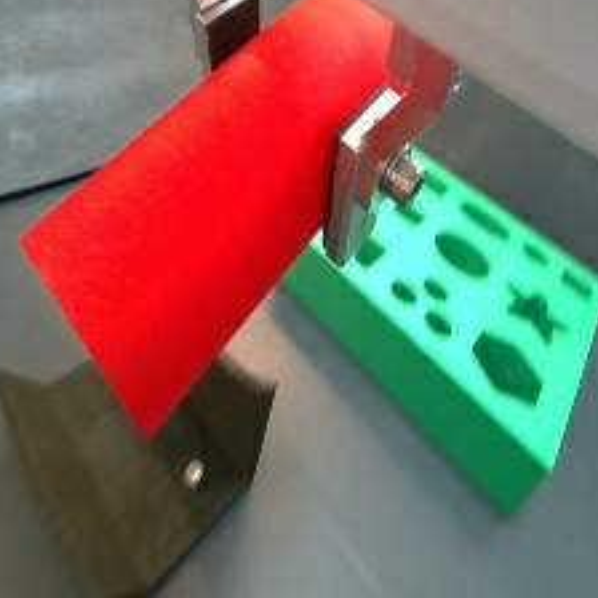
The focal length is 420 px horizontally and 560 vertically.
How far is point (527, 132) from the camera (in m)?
0.49
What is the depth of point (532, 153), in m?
0.49
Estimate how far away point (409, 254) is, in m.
0.36
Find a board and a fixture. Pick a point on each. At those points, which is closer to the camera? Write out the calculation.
Board: pixel (481, 289), depth ~ 35.5 cm
Fixture: pixel (134, 463), depth ~ 24.9 cm
Depths: 24.9 < 35.5
Closer to the camera: fixture
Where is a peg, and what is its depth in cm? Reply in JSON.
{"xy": [188, 236], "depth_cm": 10.9}
